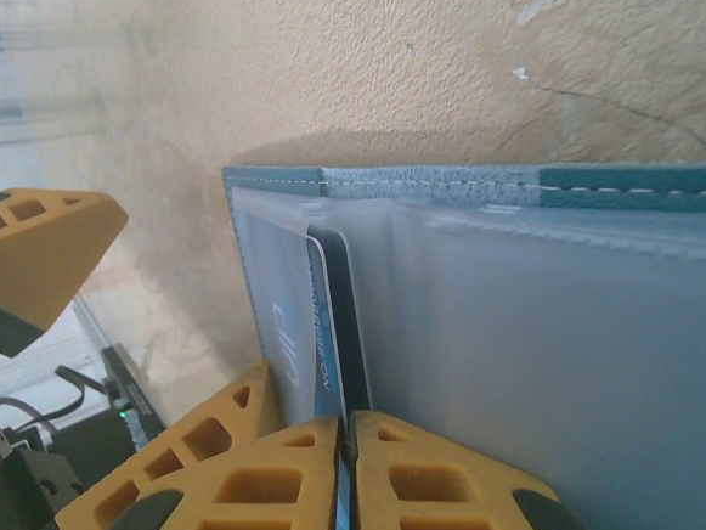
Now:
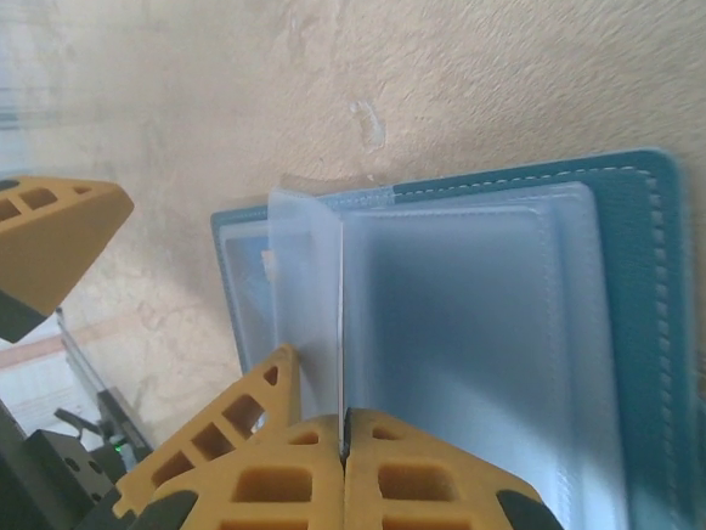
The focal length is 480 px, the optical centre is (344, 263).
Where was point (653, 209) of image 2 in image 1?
out of view
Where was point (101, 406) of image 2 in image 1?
[106, 364]
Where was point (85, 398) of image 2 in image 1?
[92, 349]
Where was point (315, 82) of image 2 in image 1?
out of view
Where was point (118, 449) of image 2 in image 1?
[123, 414]
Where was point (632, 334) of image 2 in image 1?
out of view
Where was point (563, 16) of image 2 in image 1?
out of view
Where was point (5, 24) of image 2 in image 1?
out of view
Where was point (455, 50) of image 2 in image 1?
out of view
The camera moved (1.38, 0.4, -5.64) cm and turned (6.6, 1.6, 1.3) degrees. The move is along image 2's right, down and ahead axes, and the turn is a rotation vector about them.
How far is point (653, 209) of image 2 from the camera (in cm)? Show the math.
Same point in image 1: out of view, so can't triangulate
Depth by eye: about 7.3 cm
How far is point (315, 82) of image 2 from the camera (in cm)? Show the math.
Same point in image 1: out of view, so can't triangulate
Depth by eye: about 13.3 cm
